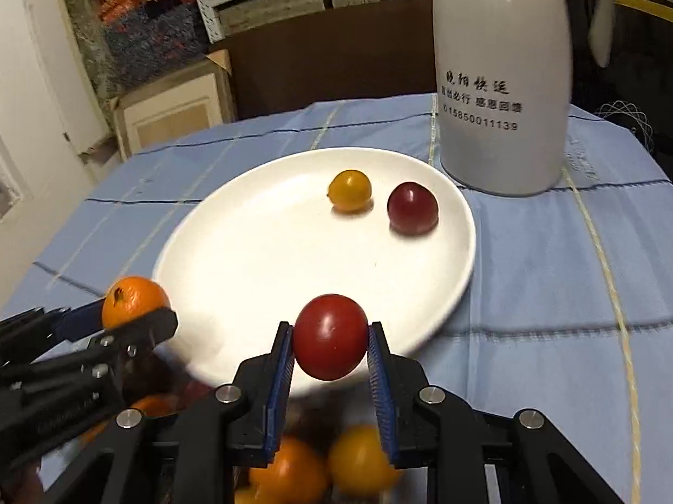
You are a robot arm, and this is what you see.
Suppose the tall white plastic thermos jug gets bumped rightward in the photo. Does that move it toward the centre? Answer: no
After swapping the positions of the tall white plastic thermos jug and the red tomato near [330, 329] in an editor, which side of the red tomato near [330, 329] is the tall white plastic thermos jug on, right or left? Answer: left
